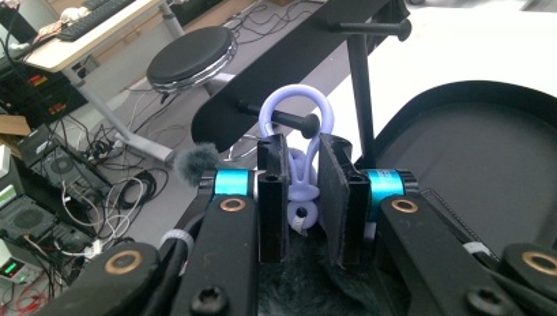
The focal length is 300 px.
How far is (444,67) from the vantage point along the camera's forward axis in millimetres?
396

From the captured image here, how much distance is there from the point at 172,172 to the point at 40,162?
54.3 centimetres

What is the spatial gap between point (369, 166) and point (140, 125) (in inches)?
72.81

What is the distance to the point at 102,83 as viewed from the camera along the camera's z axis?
200.1 centimetres

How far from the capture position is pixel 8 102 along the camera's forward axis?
1891 millimetres

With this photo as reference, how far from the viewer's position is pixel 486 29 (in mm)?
423

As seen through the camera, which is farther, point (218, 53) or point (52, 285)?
point (52, 285)

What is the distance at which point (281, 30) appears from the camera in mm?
2058

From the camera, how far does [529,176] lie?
0.815 feet

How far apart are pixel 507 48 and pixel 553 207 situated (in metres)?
0.255

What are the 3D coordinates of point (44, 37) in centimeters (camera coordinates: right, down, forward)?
(-103.3, -53.2, 127.6)

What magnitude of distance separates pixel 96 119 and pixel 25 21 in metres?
0.633

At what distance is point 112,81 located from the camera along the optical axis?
6.677 ft

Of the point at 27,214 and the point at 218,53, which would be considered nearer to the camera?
the point at 218,53

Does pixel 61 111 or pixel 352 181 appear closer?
pixel 352 181

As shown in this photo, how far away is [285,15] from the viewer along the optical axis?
7.276 feet

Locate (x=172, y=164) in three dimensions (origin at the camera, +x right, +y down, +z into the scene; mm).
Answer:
(-539, 31, 1490)

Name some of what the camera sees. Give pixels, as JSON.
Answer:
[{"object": "lavender plastic ring clip", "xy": [297, 188]}, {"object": "short black peg", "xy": [307, 123]}]
